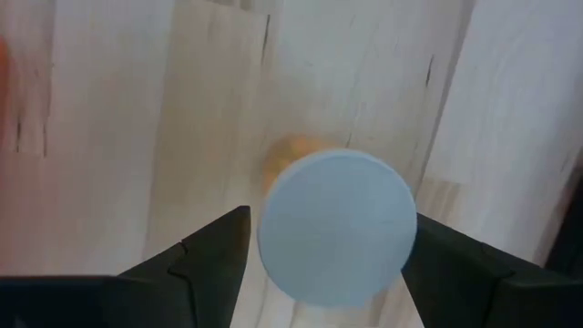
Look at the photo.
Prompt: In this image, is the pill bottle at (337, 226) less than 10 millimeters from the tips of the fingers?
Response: no

